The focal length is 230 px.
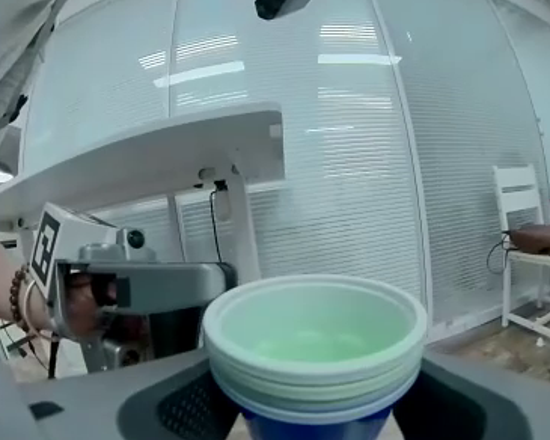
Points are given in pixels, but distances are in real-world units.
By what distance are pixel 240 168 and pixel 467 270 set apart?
3.902 feet

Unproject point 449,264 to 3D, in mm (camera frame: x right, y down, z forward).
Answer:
(855, 217, 911)

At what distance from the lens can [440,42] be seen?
901 millimetres

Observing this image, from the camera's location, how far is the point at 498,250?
0.896 metres

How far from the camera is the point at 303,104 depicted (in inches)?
36.99

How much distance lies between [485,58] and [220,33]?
1.564 metres

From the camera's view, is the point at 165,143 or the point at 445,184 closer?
the point at 165,143

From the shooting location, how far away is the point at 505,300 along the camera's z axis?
798 millimetres

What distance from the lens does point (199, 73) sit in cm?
96.1

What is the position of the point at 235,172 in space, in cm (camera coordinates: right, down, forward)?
(-10.0, -12.0, 58.4)

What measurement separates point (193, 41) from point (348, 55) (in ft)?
2.458

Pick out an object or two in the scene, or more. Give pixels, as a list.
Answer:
- cups (315, 356)

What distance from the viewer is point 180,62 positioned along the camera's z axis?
96.4 cm

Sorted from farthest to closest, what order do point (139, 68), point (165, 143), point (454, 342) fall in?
point (139, 68), point (454, 342), point (165, 143)

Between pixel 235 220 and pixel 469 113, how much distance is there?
1.297 metres

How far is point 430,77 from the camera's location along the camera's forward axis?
0.904m

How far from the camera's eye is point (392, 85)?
91.5 centimetres

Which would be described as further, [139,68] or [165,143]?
[139,68]
